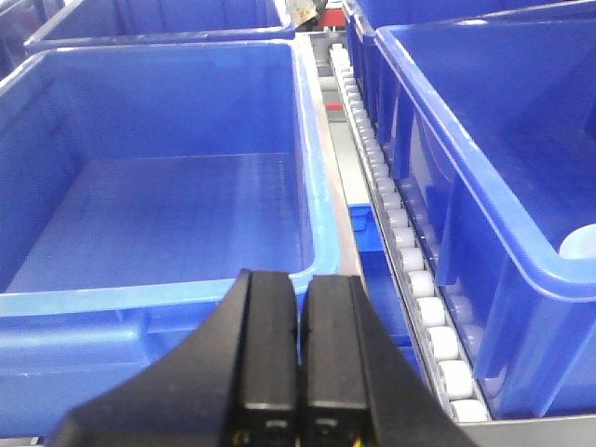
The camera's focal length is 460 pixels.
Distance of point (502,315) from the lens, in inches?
12.5
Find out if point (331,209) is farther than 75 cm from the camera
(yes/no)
No.
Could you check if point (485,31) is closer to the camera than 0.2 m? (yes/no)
No.
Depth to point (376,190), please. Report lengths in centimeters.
62.4
